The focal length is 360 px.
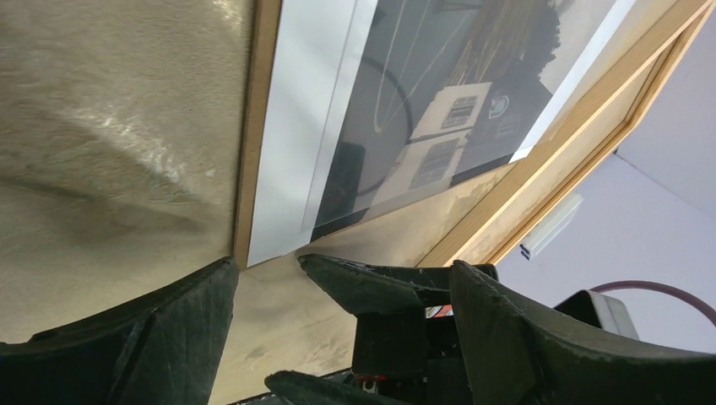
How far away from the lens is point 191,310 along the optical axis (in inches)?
4.10

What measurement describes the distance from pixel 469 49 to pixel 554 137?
0.248 metres

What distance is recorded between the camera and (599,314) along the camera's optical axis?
0.183 m

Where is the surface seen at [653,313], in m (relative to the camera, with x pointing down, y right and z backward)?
(0.240, 0.644, -0.798)

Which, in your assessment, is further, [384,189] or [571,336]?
[384,189]

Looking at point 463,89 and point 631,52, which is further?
point 631,52

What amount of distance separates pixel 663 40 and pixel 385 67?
1.215ft

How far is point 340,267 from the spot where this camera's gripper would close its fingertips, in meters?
0.059

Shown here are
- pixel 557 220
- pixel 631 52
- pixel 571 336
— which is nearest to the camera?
pixel 571 336

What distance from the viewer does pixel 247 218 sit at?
0.159 metres

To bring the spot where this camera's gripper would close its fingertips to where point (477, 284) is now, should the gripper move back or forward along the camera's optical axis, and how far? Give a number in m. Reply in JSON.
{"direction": "back", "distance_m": 0.035}

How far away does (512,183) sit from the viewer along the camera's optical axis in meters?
0.377

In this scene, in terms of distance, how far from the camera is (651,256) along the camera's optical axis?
0.833 m

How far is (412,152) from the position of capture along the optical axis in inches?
8.27

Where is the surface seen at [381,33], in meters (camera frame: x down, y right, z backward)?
(-0.064, 0.006, -0.134)

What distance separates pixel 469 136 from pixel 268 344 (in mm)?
215

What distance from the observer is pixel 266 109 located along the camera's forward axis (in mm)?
126

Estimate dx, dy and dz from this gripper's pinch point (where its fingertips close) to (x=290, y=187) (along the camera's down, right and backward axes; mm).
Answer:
(-32, -25, -14)

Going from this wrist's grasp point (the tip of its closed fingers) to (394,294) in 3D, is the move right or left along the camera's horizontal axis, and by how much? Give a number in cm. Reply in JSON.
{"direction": "right", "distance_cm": 2.7}

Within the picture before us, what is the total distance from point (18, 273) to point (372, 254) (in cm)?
21.2

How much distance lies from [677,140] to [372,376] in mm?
811

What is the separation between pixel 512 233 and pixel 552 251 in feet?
1.115

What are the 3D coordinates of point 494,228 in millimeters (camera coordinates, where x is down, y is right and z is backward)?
(33, 194, -540)

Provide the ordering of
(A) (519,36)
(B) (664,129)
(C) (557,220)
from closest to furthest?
1. (A) (519,36)
2. (C) (557,220)
3. (B) (664,129)

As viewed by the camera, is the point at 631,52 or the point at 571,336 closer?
the point at 571,336

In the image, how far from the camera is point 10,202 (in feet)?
0.318

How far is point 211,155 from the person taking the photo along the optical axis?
0.419 ft
